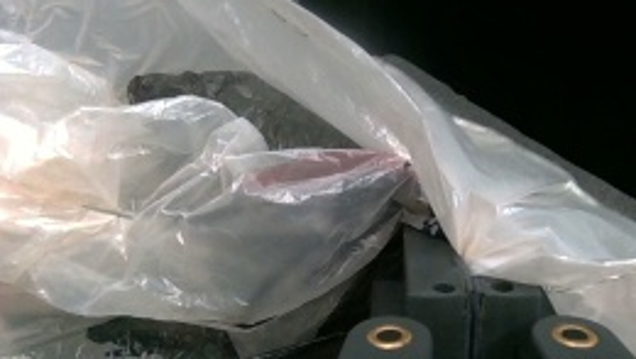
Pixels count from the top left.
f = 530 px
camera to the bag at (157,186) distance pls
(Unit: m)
0.146
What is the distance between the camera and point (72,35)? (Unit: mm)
192
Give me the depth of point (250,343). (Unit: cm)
13.2
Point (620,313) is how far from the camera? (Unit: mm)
90
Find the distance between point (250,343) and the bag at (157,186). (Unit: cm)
4.7
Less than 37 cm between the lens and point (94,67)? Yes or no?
yes
